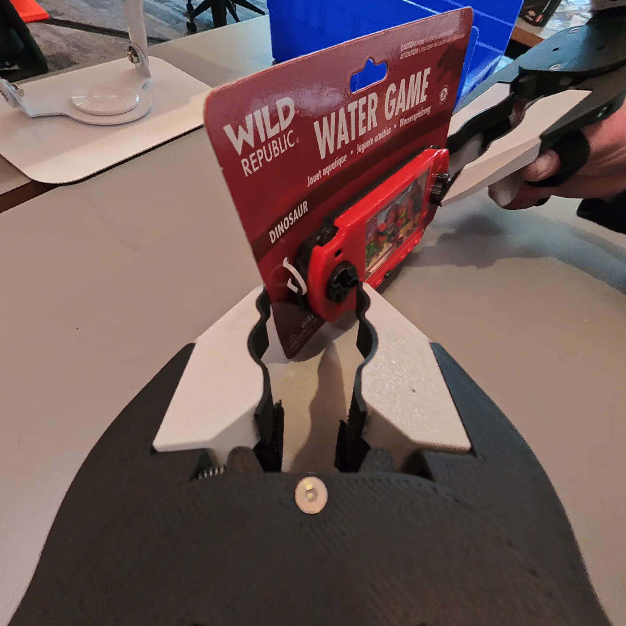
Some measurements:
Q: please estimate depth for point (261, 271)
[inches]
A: 4.6 in
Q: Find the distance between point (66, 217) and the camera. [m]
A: 0.215 m
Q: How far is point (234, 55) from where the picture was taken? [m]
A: 0.389 m
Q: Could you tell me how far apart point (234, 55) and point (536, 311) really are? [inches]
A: 20.4 in
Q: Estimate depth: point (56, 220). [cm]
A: 21.2 cm
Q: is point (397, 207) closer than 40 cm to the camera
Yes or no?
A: yes
